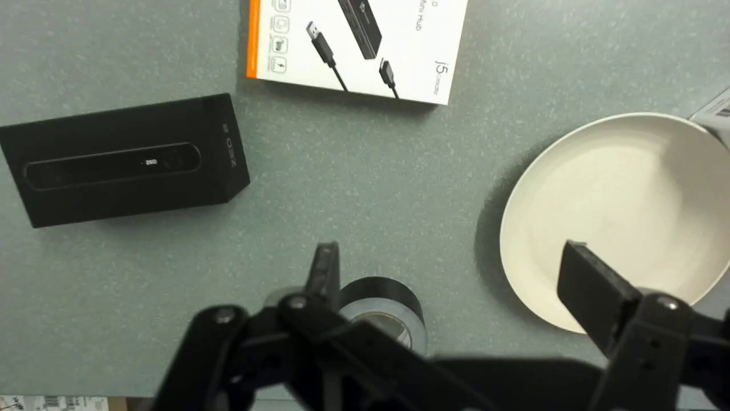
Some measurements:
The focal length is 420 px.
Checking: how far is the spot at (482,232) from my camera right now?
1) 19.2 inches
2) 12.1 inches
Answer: 1)
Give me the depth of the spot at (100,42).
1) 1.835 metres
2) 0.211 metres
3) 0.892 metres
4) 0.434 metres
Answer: 4)
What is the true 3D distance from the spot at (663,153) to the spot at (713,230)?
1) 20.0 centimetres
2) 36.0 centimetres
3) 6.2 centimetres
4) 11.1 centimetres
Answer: 4)
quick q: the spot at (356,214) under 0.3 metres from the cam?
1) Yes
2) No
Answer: 2)
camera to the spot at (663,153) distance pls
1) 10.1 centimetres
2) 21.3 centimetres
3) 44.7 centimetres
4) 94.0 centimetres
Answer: 3)
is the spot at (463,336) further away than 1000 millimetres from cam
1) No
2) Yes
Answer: 1)
